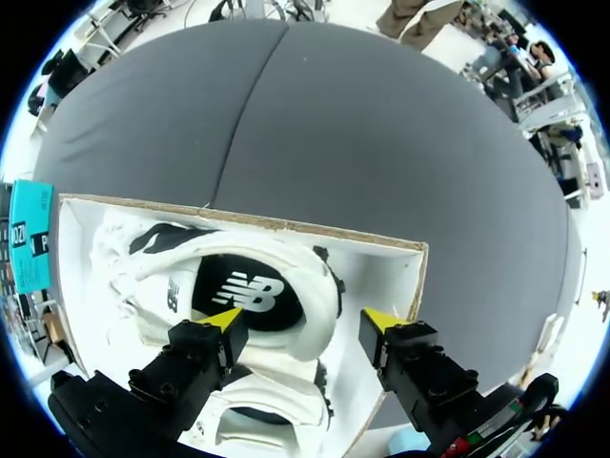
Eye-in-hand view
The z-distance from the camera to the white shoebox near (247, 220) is 4.0 in.
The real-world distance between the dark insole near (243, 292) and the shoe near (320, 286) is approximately 3.0 in.
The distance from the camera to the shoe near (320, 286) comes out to 4.2 in.
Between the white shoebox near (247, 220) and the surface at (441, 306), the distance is 10.2 in.
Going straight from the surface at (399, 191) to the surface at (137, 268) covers 10.1 in.
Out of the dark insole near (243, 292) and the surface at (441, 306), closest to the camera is the dark insole near (243, 292).
